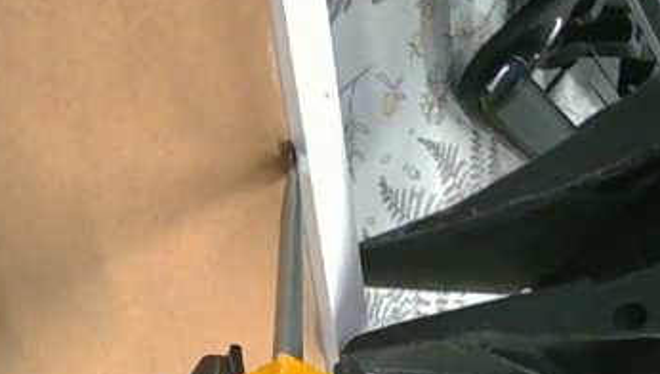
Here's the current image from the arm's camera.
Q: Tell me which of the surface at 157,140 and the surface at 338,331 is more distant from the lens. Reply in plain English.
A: Measured from the camera, the farther of the surface at 157,140 and the surface at 338,331 is the surface at 338,331.
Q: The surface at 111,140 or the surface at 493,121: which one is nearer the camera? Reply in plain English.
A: Of the surface at 111,140 and the surface at 493,121, nearest the camera position is the surface at 111,140.
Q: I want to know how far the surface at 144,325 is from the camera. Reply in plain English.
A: In this image, the depth of the surface at 144,325 is roughly 17.5 centimetres.
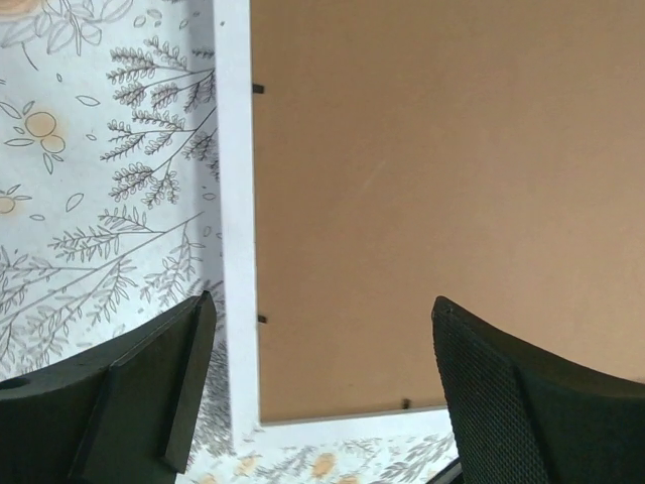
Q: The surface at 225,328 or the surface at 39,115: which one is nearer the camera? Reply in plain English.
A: Of the surface at 225,328 and the surface at 39,115, nearest the camera position is the surface at 39,115.
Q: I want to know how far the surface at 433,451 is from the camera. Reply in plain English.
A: In this image, the depth of the surface at 433,451 is roughly 40.2 centimetres.
